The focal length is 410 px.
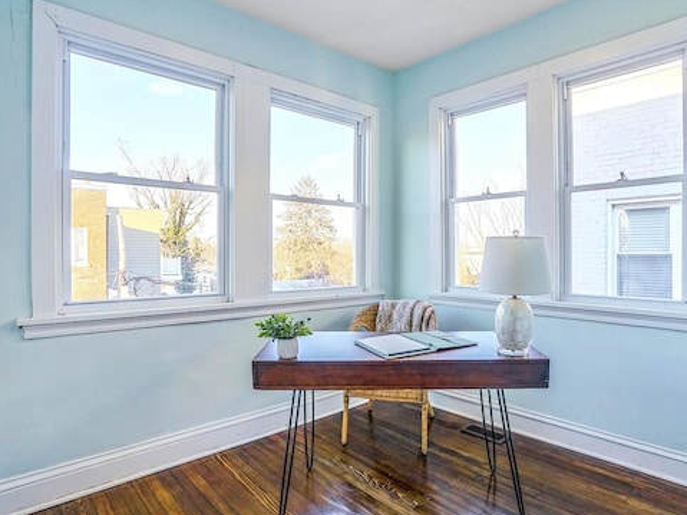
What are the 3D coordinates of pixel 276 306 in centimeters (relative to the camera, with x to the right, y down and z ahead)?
(-46, 34, 290)

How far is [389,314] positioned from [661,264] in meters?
1.75

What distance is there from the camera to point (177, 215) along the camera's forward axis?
257cm

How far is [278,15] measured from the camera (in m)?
2.76

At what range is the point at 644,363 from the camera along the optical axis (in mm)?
2223

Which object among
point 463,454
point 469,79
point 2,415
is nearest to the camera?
point 2,415

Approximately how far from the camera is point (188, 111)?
2629mm

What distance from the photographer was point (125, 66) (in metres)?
2.40

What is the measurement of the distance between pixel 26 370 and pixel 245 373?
1142mm

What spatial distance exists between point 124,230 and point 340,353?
142cm

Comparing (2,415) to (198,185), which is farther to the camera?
(198,185)

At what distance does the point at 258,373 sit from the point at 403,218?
2.16m

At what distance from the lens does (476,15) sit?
269cm

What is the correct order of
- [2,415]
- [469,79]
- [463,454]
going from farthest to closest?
1. [469,79]
2. [463,454]
3. [2,415]

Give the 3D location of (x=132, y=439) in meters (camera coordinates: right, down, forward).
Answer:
(-1.15, 1.00, 2.34)

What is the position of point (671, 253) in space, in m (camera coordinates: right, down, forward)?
(1.81, -0.02, 2.18)

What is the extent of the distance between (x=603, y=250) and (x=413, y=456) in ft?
5.57

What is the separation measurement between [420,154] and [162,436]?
108 inches

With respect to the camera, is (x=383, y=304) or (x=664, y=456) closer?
(x=664, y=456)

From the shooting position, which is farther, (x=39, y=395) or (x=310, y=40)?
(x=310, y=40)

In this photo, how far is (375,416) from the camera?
3.08 m

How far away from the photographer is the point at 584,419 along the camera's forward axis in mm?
2448

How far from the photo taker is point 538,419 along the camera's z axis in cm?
264
